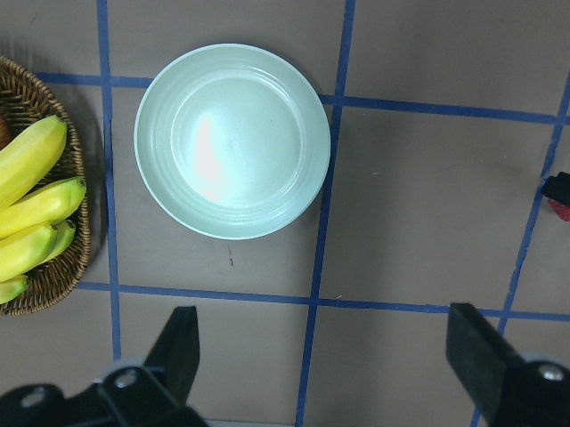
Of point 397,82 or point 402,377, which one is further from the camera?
point 402,377

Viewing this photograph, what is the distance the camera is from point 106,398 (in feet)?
0.30

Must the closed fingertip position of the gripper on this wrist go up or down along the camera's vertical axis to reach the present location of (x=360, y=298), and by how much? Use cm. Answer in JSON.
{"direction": "down", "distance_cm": 6.7}

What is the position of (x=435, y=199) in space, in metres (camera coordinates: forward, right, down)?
(0.469, 0.161, -0.014)

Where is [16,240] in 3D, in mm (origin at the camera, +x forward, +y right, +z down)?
(395, -263, 27)

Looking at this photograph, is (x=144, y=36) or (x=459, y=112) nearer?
(x=144, y=36)

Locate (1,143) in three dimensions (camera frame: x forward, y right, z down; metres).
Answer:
(0.397, -0.278, -0.066)

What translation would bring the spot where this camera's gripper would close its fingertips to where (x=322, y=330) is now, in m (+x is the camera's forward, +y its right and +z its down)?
(0.361, 0.027, 0.109)

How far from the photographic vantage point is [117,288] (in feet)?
1.63

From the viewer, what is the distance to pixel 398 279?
1.639 ft

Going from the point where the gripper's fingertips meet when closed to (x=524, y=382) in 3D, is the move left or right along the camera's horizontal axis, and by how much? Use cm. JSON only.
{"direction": "right", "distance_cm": 4.3}

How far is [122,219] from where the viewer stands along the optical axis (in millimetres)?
471

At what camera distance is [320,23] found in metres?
0.41

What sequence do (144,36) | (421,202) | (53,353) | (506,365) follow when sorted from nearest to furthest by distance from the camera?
1. (506,365)
2. (144,36)
3. (421,202)
4. (53,353)

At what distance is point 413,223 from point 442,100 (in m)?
0.14

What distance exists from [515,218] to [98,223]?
18.72 inches

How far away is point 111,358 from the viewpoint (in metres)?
0.53

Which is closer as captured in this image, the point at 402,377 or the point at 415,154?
the point at 415,154

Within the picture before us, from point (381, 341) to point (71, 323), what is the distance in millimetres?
386

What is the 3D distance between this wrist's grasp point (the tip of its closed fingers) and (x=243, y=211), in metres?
0.31

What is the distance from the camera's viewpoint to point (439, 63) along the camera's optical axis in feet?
1.39

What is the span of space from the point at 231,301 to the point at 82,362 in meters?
0.21

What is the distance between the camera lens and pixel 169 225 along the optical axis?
18.66 inches

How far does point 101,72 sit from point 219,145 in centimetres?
13.9

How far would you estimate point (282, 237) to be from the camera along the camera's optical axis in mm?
481

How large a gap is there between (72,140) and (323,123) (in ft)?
0.81

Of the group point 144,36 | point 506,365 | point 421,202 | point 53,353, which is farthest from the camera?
point 53,353
